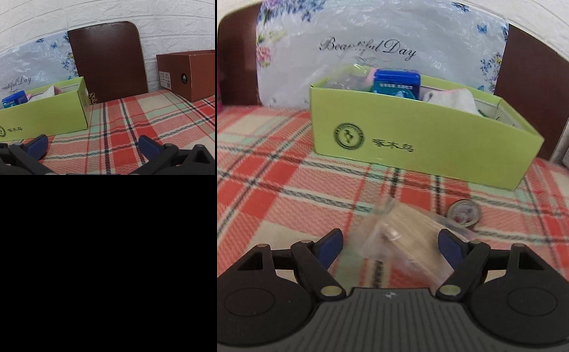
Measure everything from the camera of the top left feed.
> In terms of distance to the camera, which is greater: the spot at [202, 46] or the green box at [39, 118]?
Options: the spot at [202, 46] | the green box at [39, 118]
the spot at [202, 46]
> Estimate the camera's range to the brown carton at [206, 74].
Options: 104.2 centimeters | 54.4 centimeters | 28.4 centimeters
28.4 centimeters
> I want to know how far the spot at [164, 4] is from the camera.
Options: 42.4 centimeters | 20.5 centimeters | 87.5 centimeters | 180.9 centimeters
42.4 centimeters
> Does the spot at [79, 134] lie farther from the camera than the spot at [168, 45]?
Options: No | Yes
No
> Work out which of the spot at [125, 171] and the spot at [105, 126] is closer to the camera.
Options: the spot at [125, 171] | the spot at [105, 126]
the spot at [125, 171]
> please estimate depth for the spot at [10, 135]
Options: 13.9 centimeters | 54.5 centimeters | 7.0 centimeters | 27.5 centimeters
27.5 centimeters
